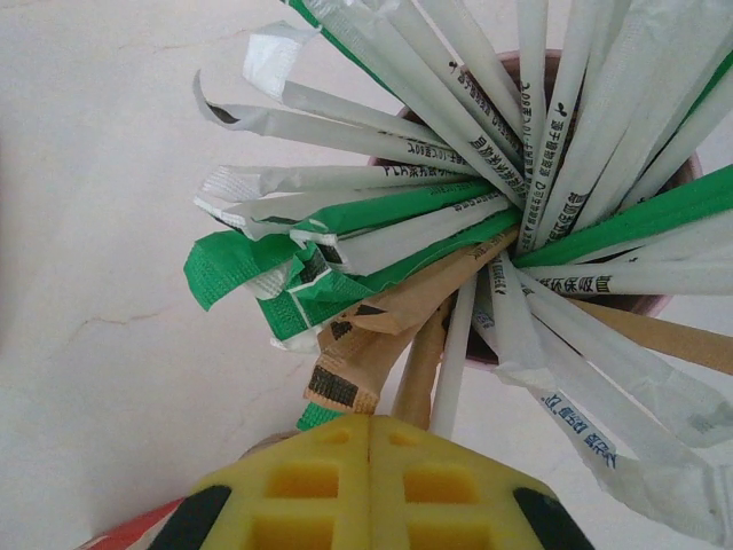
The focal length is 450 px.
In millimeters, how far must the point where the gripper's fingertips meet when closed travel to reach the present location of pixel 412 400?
15

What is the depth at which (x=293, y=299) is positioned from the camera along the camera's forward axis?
0.327ft

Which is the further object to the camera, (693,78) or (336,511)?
(693,78)

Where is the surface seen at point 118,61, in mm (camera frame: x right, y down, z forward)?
(-199, -173, 360)

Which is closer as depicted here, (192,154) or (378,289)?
(378,289)

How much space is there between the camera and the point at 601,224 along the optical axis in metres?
0.147

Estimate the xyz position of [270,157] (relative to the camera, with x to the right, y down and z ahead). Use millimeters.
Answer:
(-68, -86, 328)

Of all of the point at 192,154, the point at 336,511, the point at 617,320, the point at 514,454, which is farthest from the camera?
the point at 192,154

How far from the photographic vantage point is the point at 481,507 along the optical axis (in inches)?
2.36

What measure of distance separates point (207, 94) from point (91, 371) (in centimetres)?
24.1

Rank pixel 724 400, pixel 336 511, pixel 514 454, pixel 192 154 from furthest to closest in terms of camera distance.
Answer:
pixel 192 154, pixel 514 454, pixel 724 400, pixel 336 511

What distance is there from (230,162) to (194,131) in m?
0.041

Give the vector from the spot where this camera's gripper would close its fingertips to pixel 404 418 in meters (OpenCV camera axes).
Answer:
(0.008, -0.002, 0.006)

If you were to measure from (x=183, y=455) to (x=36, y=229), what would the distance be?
0.748ft

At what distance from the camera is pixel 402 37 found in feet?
0.337

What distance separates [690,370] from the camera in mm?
266

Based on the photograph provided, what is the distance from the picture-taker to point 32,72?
0.380 meters

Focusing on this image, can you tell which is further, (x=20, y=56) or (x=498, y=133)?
(x=20, y=56)

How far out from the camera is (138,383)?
35.3 cm

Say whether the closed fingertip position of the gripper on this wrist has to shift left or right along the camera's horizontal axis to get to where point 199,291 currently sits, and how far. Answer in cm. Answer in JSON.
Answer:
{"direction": "left", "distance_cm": 3.6}

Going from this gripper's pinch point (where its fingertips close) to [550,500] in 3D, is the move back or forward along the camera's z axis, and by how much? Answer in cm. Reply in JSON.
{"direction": "back", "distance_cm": 3.3}

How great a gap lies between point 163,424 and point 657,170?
0.357m

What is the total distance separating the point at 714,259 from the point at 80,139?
0.425 m

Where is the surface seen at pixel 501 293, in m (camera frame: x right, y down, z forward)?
(0.041, 0.006, 0.134)

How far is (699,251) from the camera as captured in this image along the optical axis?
12.0 cm

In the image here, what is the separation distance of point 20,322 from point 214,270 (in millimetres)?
392

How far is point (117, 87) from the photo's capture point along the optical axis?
0.360 m
